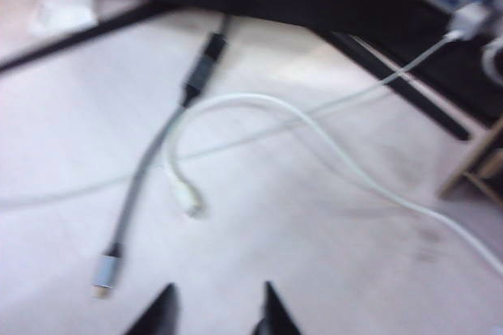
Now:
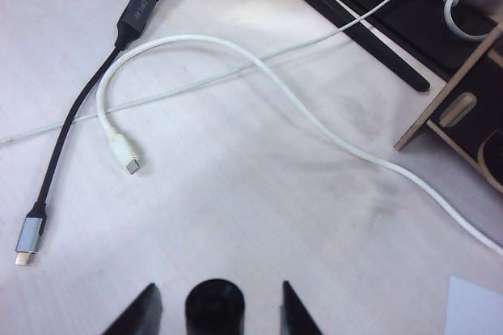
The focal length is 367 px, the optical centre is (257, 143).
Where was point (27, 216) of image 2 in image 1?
[103, 254]
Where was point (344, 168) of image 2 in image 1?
[386, 216]
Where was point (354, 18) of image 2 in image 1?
[394, 70]
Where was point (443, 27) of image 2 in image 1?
[482, 76]
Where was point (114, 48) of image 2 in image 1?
[177, 105]
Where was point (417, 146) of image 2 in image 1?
[457, 194]
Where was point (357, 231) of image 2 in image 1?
[400, 278]
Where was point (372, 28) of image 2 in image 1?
[411, 80]
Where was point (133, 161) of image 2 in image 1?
[193, 206]
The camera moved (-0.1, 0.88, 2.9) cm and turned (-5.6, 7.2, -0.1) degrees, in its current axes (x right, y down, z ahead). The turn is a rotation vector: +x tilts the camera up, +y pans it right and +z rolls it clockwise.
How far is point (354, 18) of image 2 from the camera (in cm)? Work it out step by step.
Same point in image 1: (394, 70)
Lens distortion: small
Without the rotation = (394, 70) rotated by (5.6, -7.2, 0.1) degrees = (346, 36)
Disparity in y = 36 - 18 = 18 px
Pixels from centre = 36 - 143 = -107 px
Depth = (focal length × move down - pixels from centre × move ahead) / disparity = (367 × 0.88 - (-107) × 2.9) / 18 = (322.96 - (-310.3)) / 18 = 633.26 / 18 = 35.2 cm
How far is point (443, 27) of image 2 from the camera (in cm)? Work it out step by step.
Same point in image 1: (482, 76)
Lens distortion: small
Without the rotation = (482, 76) rotated by (5.6, -7.2, 0.1) degrees = (427, 44)
Disparity in y = 44 - 27 = 17 px
Pixels from centre = 44 - 143 = -99 px
Depth = (focal length × move down - pixels from centre × move ahead) / disparity = (367 × 0.88 - (-99) × 2.9) / 17 = (322.96 - (-287.1)) / 17 = 610.06 / 17 = 35.9 cm
